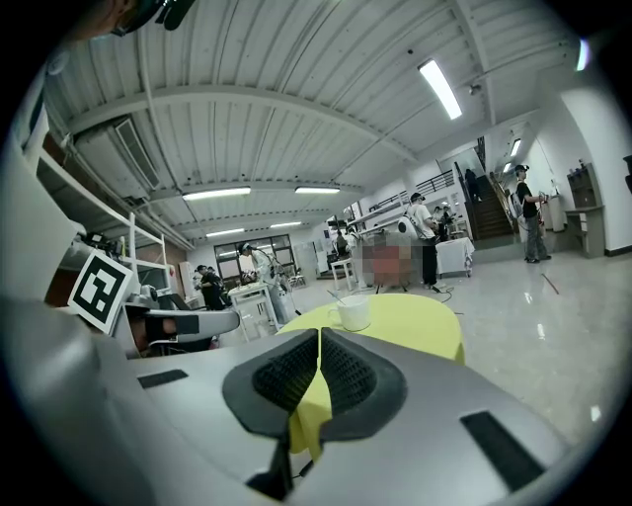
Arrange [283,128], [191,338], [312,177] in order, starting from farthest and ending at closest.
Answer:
[312,177] > [283,128] > [191,338]

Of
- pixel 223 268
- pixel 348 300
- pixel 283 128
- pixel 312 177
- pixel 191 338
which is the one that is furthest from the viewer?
pixel 223 268

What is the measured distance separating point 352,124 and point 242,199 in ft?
10.22

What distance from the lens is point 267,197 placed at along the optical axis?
151.45 inches

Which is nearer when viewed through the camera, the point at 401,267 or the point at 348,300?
the point at 348,300

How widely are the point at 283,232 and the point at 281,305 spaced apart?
3497mm

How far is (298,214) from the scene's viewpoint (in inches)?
209.40

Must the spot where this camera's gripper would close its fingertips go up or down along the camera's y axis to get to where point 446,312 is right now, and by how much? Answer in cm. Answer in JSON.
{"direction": "down", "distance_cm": 13.3}

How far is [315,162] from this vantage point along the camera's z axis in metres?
2.95

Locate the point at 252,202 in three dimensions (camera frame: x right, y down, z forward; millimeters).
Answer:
(-1893, -1490, 3877)

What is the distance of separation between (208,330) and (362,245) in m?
3.70

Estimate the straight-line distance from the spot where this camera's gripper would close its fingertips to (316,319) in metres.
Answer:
0.58

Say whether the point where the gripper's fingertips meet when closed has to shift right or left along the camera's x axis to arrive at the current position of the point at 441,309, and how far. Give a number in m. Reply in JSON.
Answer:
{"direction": "right", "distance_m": 0.418}

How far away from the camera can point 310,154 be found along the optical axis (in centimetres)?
265.9

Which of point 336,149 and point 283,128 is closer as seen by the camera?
point 283,128

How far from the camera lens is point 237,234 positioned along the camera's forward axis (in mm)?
5149

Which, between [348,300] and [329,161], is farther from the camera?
[329,161]

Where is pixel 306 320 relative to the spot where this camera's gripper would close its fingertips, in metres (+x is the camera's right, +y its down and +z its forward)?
(-0.051, 0.244, 0.535)

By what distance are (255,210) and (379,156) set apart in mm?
3899

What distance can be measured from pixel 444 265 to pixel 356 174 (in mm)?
3183

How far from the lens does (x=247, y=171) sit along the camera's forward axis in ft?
8.68

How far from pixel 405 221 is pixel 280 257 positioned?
438.3 cm

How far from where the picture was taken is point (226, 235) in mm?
5053

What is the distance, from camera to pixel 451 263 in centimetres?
224.6

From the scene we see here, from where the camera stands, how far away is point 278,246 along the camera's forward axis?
17.809 ft

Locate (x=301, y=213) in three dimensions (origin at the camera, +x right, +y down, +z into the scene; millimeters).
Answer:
(-654, -1505, 5348)

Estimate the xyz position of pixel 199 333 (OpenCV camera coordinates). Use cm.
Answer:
(-12.7, 8.4, 12.3)
